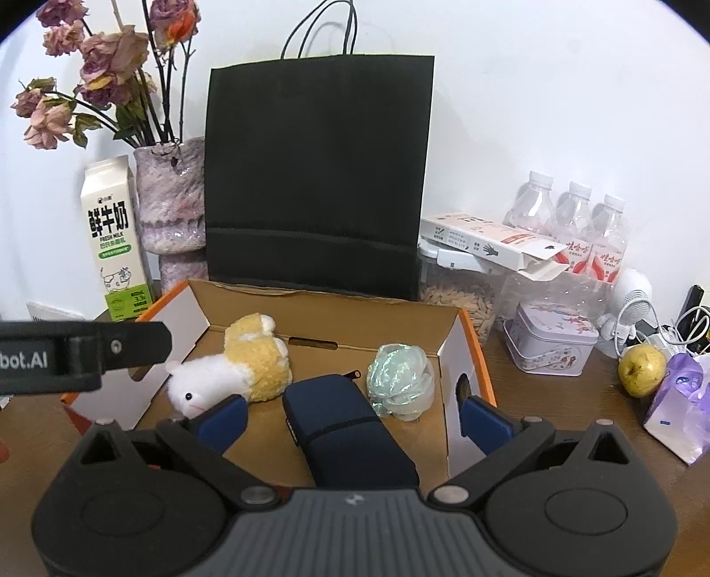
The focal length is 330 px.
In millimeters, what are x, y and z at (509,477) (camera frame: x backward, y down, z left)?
(-62, 35, -34)

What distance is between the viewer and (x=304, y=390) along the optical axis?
11.32 inches

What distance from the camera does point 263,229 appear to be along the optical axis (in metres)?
0.356

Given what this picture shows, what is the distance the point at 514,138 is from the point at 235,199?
358 millimetres

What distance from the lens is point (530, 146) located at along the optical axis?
0.346 m

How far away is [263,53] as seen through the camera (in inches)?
13.05

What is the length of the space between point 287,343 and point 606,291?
17.60 inches

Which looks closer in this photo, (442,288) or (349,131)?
(349,131)

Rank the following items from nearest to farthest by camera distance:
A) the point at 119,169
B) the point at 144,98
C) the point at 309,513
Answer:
the point at 309,513 → the point at 144,98 → the point at 119,169

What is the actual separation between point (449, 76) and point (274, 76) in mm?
217

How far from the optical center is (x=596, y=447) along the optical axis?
6.9 cm

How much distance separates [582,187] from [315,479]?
454mm

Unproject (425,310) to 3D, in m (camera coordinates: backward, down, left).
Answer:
(-0.349, -0.011, -0.074)

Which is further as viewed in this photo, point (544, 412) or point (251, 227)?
point (251, 227)

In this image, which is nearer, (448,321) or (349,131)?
(349,131)

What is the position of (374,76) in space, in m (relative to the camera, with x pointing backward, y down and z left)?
(-0.250, -0.231, -0.018)

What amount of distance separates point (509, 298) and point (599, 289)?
0.149 m

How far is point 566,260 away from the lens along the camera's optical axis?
36.7 centimetres

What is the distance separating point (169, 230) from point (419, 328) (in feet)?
1.086

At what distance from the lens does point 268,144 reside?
0.306 m

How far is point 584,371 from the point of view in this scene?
1.192ft

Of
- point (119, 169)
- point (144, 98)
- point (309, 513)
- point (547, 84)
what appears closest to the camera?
point (309, 513)

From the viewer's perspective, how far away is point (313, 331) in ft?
1.246
